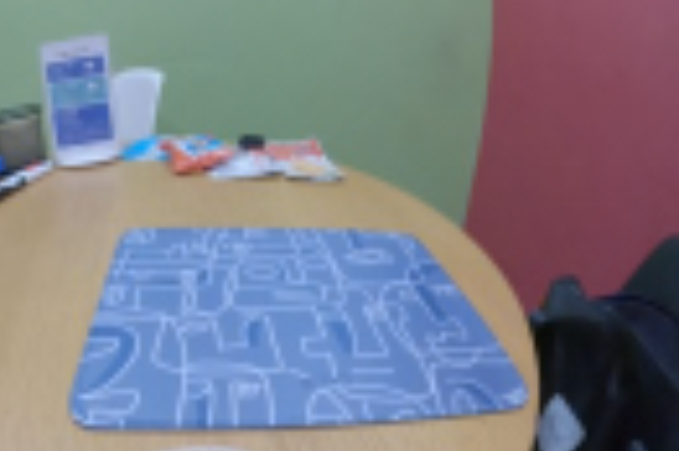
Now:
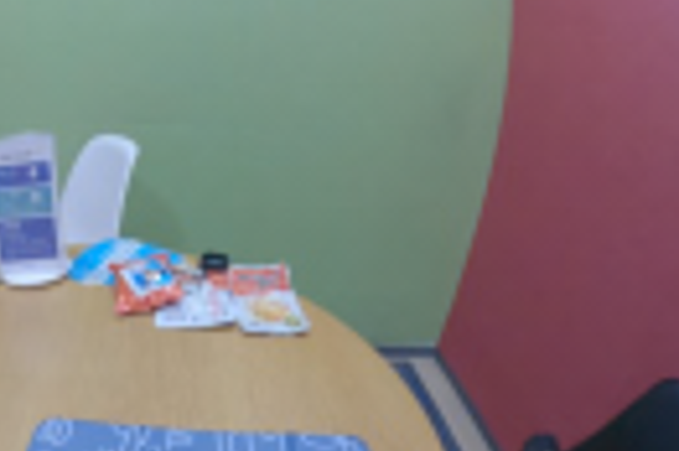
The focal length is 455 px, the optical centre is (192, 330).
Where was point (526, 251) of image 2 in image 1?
[528, 164]
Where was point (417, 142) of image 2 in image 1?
[415, 69]
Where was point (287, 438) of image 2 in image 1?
[348, 231]
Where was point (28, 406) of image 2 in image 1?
[109, 227]
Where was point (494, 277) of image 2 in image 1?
[502, 193]
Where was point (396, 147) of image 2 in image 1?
[397, 75]
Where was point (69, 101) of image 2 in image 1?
hidden
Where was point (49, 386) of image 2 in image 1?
[125, 214]
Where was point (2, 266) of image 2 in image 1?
[59, 152]
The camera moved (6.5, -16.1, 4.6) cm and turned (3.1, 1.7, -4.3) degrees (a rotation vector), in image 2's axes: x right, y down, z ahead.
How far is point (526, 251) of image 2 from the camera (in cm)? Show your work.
In image 1: (528, 164)
Lens distortion: too large to triangulate
Depth by eye ≈ 117.9 cm
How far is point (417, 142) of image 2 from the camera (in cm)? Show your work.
In image 1: (415, 69)
Lens distortion: too large to triangulate
Depth by eye ≈ 126.5 cm
